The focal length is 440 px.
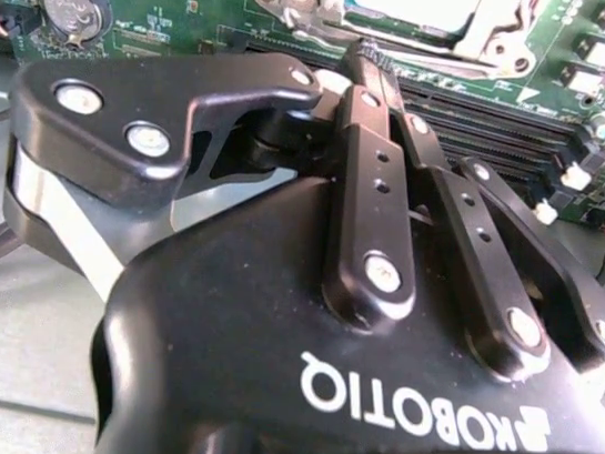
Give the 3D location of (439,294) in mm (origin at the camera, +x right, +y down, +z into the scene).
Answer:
(23, 11, 73)

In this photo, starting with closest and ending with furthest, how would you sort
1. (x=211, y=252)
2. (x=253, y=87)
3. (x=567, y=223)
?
(x=211, y=252) → (x=253, y=87) → (x=567, y=223)

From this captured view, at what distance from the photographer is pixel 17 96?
6.7 centimetres

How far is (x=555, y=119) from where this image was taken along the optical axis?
168 millimetres

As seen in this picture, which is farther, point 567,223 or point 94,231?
point 567,223

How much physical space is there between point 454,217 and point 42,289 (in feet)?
0.379

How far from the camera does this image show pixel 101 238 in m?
0.066

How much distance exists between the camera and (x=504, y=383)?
6.4 centimetres

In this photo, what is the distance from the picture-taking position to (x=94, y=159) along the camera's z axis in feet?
0.217

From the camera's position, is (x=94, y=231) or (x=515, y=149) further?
(x=515, y=149)

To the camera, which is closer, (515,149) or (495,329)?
(495,329)

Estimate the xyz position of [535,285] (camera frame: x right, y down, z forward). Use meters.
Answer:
(0.051, 0.013, 0.094)

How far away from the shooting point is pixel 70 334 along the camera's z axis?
12.2 centimetres

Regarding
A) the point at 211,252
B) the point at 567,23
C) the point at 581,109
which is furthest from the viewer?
the point at 581,109

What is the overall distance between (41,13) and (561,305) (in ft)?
0.632

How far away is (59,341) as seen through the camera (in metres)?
0.120

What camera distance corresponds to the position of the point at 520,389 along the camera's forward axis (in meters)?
0.065

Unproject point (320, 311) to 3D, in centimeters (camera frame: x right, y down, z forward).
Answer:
(0.2, 1.2, 6.1)

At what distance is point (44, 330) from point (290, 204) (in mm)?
88

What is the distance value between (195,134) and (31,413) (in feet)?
0.252

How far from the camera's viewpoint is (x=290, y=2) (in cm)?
14.5

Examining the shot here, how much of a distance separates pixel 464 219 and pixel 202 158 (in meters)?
0.055

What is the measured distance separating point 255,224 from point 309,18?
0.355 feet
